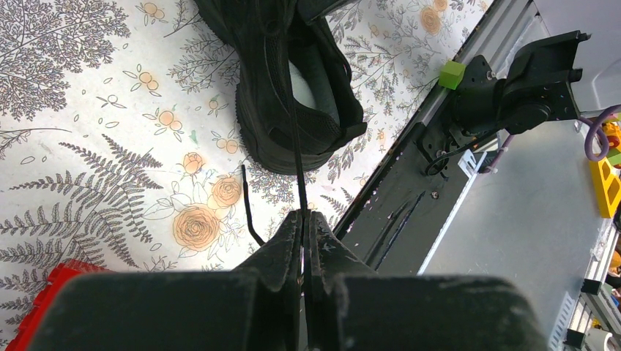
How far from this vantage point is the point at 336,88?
0.884 ft

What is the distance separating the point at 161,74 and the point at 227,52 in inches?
2.54

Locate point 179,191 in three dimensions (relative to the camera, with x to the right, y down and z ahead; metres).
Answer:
(-0.116, 0.011, 0.274)

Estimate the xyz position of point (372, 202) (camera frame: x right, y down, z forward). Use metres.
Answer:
(0.071, 0.028, 0.373)

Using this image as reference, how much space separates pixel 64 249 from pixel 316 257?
9.44 inches

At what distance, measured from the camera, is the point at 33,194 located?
227mm

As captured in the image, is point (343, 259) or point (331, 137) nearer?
point (343, 259)

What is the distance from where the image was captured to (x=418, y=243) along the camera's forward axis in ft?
1.321

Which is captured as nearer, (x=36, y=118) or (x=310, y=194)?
(x=36, y=118)

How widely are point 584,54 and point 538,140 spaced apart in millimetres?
282

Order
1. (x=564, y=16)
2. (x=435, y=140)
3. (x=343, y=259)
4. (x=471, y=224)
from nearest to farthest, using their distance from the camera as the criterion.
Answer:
(x=343, y=259) < (x=435, y=140) < (x=471, y=224) < (x=564, y=16)

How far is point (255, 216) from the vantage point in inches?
12.04

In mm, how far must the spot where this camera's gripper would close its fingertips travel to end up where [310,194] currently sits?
186

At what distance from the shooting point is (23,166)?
225 mm

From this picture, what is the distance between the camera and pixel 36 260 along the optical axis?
0.226m

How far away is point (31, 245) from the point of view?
225 millimetres

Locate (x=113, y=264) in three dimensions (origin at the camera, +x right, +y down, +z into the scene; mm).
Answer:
(-158, 68, 248)

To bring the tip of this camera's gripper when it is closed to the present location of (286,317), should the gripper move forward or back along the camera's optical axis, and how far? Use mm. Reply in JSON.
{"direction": "back", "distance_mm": 100}

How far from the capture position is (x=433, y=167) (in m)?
0.420

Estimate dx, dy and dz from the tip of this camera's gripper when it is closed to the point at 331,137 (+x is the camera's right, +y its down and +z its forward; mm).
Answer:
(18, -52, 106)

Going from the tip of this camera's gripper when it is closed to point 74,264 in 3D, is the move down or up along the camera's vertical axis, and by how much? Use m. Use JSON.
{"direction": "down", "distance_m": 0.046}

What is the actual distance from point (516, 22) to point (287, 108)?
528mm

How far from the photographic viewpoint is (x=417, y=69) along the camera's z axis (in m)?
0.421

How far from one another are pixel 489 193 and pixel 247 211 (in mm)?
378

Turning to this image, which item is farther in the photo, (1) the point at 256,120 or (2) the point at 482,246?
(2) the point at 482,246

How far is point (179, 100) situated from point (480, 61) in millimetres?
433

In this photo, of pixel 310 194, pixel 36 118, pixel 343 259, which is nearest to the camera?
pixel 343 259
